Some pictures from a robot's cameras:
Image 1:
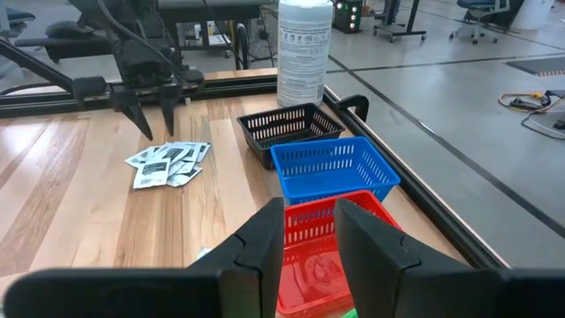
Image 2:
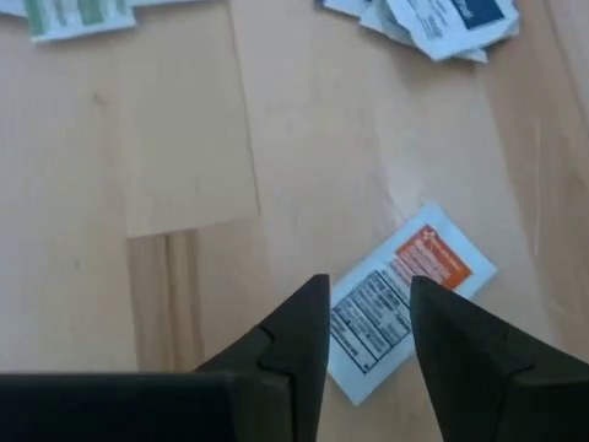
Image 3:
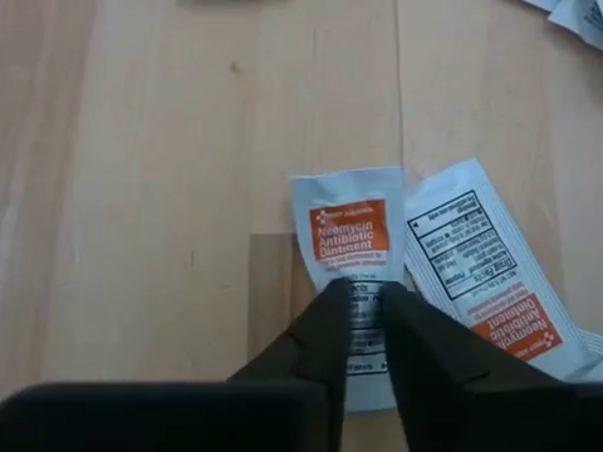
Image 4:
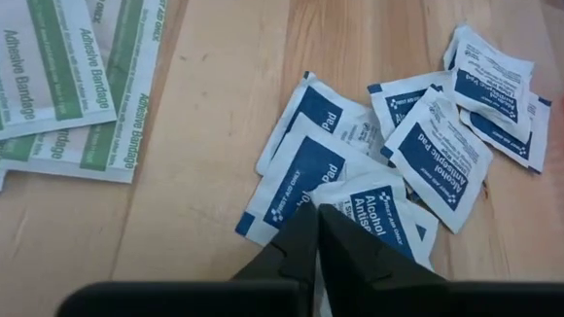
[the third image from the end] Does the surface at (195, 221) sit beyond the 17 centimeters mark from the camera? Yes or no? no
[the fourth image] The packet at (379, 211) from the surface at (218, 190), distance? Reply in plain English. Around 6.1 centimeters.
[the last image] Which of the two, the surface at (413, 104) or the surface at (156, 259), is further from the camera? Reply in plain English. The surface at (413, 104), it's more distant.
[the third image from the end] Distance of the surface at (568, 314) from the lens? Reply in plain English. 12.1 centimeters.
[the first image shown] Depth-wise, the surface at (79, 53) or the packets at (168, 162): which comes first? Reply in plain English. The packets at (168, 162), by the look of it.
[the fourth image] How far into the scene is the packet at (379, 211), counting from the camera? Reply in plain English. Around 12.0 centimeters.
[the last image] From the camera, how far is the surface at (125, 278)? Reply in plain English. I'd estimate 9.3 centimeters.
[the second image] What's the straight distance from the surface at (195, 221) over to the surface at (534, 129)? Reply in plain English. Approximately 12.2 centimeters.
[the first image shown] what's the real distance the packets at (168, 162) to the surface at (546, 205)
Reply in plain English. About 198.9 centimeters, straight-line.
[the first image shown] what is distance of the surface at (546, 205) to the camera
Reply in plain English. Close to 156.5 centimeters.
